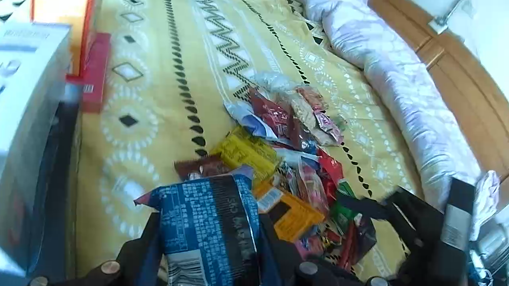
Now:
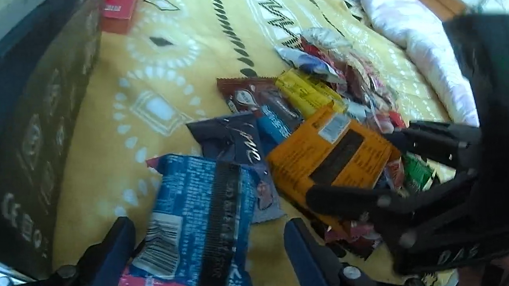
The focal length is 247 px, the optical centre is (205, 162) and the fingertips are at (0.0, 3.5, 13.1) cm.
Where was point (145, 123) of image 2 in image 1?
[123, 203]
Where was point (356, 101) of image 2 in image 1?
[292, 149]
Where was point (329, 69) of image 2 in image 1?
[266, 130]
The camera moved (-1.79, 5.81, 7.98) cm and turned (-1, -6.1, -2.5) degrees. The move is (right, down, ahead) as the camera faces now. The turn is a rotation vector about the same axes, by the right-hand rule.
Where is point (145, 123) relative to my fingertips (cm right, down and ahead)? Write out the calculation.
In image 1: (123, 203)
Lens distortion: small
Corrected for the turn = (123, 203) rotated by (1, 6.1, 2.5) degrees = (150, 195)
Shift in y = 195 - 123 = 72 px
Pixels from centre = 195 - 162 = 33 px
Depth = (focal length * move down - pixels from centre * move ahead) / shift = (247 * 5.81 - 33 * 7.98) / 72 = (1435.07 - 263.34) / 72 = 1171.73 / 72 = 16.3 cm
Right of the camera ~ -4.1 cm
Down from the camera ~ -2.7 cm
From the fingertips = (right, down, depth) - fingertips = (-4.1, -2.7, 16.3) - (0.0, 3.5, 13.1) = (-4.1, -6.2, 3.2) cm
Between the fingers? no
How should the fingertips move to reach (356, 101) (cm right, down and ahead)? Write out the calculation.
In image 1: (292, 149)
Lens distortion: too large to triangulate
Depth by eye ~ 26.3 cm
Right of the camera ~ 19.2 cm
Down from the camera ~ -7.8 cm
From the fingertips = (right, down, depth) - fingertips = (19.2, -7.8, 26.3) - (0.0, 3.5, 13.1) = (19.2, -11.3, 13.2) cm
Between the fingers? no
